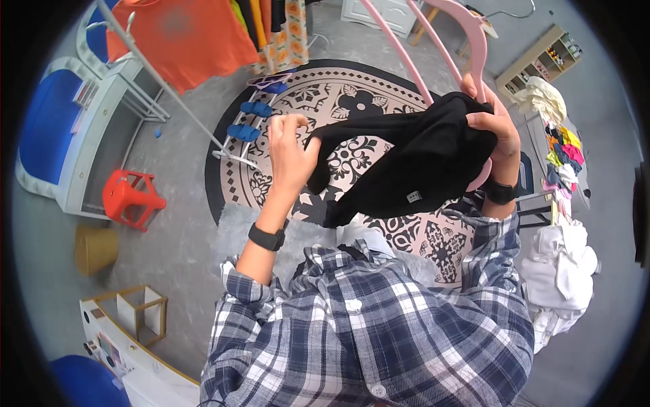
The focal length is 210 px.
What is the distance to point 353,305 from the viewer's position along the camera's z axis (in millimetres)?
196

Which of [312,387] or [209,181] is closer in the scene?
[312,387]

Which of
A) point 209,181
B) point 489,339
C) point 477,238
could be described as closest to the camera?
point 489,339

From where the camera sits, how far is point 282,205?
30.0 centimetres

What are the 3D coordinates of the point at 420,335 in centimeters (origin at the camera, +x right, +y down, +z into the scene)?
(9.0, 12.3, 15.2)

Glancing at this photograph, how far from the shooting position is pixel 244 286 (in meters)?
0.28

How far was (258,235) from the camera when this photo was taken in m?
0.31

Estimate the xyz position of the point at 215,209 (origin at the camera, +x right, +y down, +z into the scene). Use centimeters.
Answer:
(-73.8, 3.2, 126.9)

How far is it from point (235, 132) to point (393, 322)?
1368 mm

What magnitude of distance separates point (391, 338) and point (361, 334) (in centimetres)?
2.9

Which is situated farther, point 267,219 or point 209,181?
point 209,181

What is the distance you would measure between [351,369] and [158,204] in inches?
65.76

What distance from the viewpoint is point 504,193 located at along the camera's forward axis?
0.675 ft

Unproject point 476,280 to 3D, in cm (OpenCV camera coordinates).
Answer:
(21.2, 10.5, 22.1)

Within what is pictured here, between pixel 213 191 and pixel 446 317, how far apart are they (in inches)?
57.60

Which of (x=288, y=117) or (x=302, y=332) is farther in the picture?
(x=288, y=117)

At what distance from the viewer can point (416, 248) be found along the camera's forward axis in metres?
1.29

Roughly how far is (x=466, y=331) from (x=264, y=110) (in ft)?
4.65

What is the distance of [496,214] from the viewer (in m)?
0.23

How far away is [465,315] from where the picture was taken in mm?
169

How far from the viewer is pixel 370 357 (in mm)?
137

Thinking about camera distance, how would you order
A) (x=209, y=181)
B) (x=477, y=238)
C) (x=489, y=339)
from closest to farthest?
(x=489, y=339)
(x=477, y=238)
(x=209, y=181)

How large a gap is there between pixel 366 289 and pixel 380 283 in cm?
1.8
